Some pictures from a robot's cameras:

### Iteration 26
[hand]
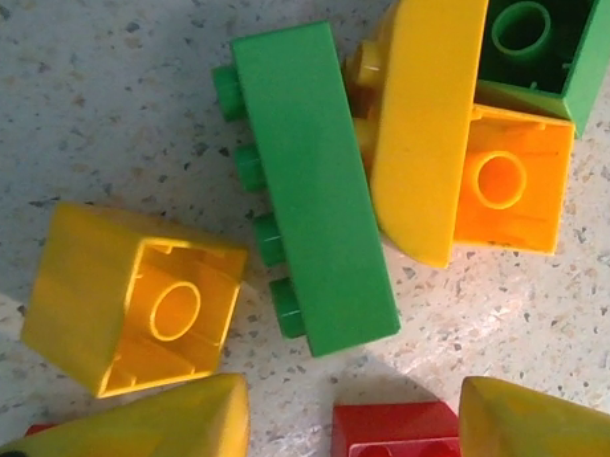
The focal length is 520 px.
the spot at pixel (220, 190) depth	12.8 cm
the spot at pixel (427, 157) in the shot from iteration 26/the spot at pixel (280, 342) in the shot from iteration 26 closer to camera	The spot at pixel (427, 157) in the shot from iteration 26
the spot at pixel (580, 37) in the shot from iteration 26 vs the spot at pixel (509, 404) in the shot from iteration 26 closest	The spot at pixel (509, 404) in the shot from iteration 26

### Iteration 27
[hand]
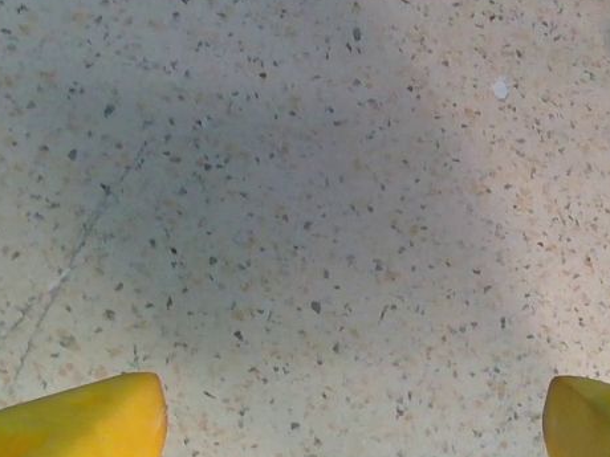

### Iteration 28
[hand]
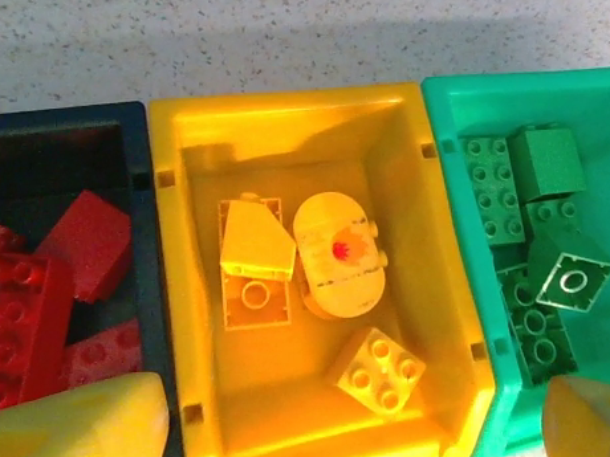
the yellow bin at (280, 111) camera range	22.0 cm
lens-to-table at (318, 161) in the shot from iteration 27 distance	18.8 cm
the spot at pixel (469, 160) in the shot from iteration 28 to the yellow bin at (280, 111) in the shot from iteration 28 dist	12.5 cm
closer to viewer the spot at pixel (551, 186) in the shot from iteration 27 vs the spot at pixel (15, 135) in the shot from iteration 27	The spot at pixel (15, 135) in the shot from iteration 27
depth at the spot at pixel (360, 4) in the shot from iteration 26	12.7 cm
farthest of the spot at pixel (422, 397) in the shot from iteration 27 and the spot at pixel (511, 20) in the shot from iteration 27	The spot at pixel (511, 20) in the shot from iteration 27
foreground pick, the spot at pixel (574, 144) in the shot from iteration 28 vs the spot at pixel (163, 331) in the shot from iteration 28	The spot at pixel (163, 331) in the shot from iteration 28
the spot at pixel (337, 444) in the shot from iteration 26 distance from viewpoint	13.1 cm
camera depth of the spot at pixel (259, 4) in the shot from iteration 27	19.2 cm
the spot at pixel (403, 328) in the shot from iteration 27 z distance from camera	18.6 cm
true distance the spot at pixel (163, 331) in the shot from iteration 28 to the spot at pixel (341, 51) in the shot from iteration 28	20.8 cm
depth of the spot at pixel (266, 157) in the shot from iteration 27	18.5 cm
